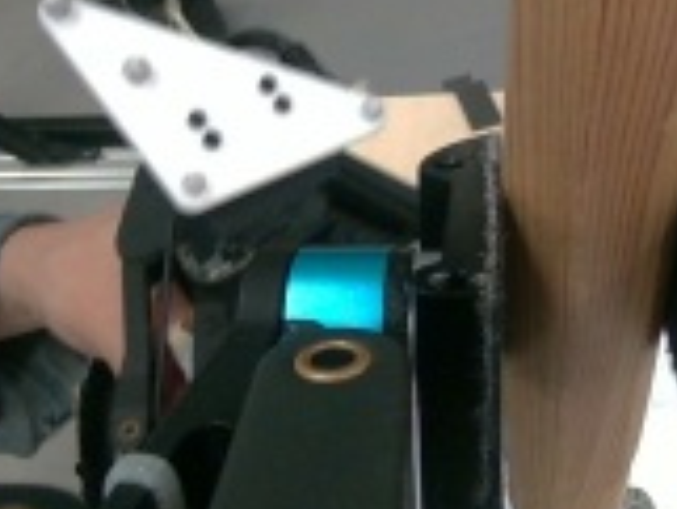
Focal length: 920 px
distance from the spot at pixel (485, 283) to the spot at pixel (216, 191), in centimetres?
18.7 centimetres
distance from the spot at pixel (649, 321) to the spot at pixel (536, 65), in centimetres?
3.2 centimetres
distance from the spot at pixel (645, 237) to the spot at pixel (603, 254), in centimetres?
0.4 centimetres
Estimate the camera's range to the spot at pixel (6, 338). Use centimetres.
40.0 centimetres
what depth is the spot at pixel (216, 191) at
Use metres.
0.255 metres
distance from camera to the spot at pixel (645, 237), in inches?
3.4 inches
